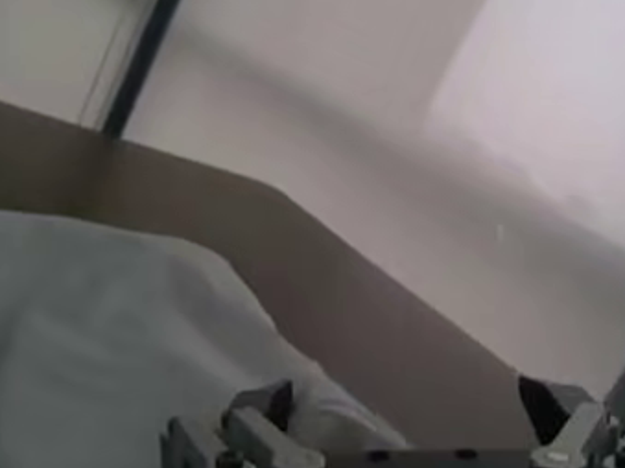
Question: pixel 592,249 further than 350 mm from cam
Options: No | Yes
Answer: Yes

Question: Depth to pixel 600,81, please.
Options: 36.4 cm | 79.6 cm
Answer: 79.6 cm

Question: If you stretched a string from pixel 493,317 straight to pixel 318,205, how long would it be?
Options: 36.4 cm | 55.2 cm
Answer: 36.4 cm

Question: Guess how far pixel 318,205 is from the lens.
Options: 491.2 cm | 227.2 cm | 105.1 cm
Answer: 105.1 cm

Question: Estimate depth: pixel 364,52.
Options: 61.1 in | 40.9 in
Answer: 40.9 in

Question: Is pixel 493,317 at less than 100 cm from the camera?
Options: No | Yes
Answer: Yes

